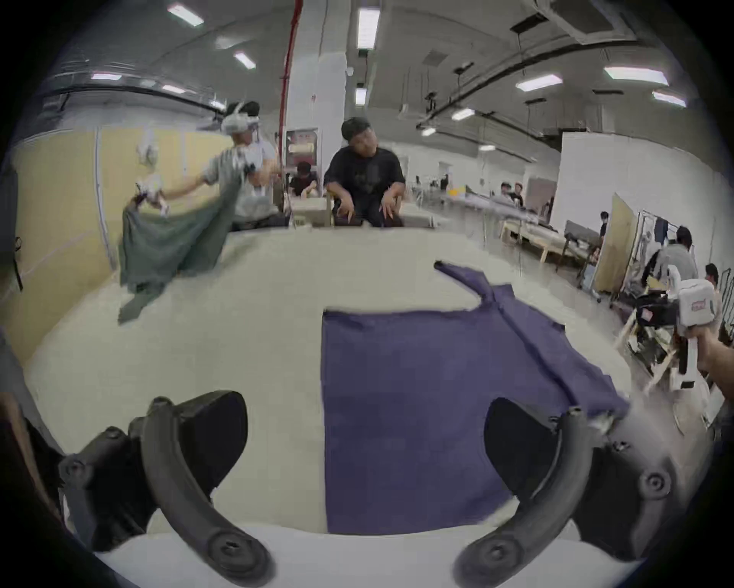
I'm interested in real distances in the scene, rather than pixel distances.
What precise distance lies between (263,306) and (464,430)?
17.98 inches

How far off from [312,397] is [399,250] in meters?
0.690

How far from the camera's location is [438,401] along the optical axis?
28.5 centimetres

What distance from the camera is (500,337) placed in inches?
16.23

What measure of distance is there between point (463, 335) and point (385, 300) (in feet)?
0.641

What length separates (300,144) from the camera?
9.994 feet

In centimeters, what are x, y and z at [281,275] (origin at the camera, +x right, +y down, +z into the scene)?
(-24.7, -5.5, 59.9)

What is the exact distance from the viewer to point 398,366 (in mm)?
343

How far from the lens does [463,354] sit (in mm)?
370

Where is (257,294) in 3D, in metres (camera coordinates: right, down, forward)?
(-0.273, 0.002, 0.500)

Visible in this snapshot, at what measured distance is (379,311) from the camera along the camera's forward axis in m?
0.471

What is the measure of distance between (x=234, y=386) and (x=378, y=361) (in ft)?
0.778

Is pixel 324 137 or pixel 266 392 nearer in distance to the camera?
pixel 266 392

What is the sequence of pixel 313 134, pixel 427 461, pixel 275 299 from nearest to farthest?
pixel 427 461, pixel 275 299, pixel 313 134

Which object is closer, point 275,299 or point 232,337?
point 232,337

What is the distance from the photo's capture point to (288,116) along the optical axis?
288.1cm

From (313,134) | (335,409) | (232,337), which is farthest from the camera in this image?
(313,134)

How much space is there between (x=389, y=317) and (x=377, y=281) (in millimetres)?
168

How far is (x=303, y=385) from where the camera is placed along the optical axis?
296mm

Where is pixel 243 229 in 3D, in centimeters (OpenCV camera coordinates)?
(-75.0, -39.2, 114.7)

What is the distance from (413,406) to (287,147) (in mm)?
4106

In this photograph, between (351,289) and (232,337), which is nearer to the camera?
(232,337)

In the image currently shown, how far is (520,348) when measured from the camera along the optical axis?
0.384 meters
